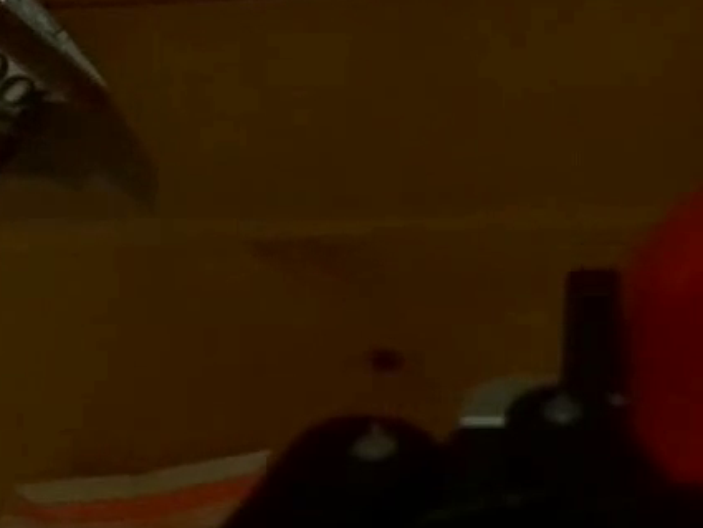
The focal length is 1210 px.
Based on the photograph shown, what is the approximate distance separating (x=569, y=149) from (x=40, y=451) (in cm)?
23.1

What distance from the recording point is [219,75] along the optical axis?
38.3 cm

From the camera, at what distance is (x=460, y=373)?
420 mm

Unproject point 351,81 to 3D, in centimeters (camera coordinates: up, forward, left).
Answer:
(5.5, 37.3, -0.1)

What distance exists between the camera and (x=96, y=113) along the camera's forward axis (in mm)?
400

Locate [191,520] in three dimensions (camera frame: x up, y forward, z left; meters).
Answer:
(-0.085, 0.432, 0.051)

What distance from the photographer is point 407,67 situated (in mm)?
365

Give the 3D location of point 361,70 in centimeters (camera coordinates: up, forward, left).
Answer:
(5.9, 37.0, -0.3)

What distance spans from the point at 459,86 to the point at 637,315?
20.3 cm

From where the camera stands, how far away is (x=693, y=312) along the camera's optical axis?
0.543 ft

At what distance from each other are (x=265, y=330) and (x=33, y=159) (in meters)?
0.092

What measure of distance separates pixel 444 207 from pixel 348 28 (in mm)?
65

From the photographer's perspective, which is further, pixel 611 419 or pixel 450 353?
pixel 450 353

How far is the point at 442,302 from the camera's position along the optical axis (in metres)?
0.406

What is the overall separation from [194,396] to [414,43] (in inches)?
6.29

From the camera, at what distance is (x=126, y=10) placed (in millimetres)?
379

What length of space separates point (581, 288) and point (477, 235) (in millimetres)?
233

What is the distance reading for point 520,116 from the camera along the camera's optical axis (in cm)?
36.4

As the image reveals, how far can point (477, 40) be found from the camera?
355mm
